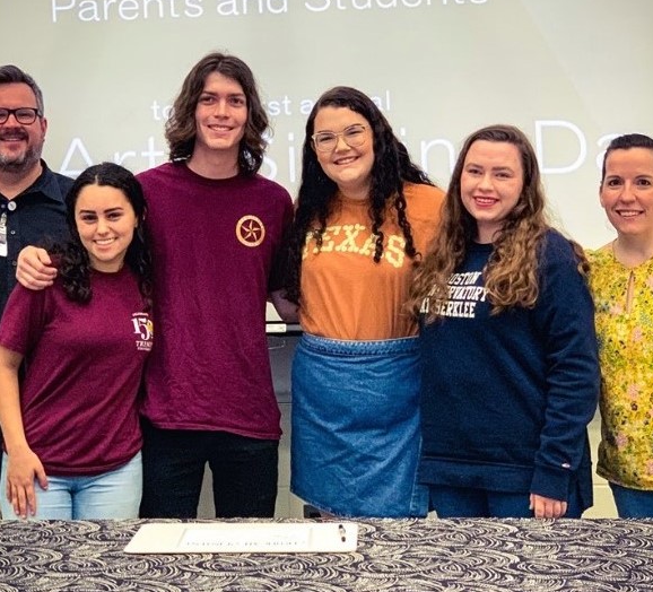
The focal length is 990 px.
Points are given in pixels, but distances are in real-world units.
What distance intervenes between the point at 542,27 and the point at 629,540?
1995 mm

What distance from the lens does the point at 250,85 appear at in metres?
2.42

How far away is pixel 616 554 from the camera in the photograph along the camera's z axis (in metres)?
1.58

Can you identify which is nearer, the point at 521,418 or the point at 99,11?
the point at 521,418

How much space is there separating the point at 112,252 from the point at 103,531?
0.70 metres

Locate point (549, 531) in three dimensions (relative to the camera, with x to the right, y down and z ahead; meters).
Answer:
(0.38, 0.40, 1.70)

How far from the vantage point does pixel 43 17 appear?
3243mm

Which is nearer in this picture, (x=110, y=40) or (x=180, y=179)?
(x=180, y=179)

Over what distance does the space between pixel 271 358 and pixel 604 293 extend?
1.42 metres

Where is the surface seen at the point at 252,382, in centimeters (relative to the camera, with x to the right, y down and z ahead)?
(-18, 21, 235)

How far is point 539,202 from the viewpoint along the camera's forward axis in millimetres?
2172

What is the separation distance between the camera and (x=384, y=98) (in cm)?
320

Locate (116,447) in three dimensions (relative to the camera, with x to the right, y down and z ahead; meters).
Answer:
(-0.46, 0.34, 2.18)

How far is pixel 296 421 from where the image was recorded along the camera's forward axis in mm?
2406

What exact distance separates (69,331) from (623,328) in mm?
1207

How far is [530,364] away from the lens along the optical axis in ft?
6.88

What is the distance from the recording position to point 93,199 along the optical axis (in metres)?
2.20

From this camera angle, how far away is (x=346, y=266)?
2316 millimetres

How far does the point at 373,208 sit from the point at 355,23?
1.08 m

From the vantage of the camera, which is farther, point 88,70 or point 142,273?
point 88,70

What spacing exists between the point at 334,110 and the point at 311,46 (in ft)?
3.12
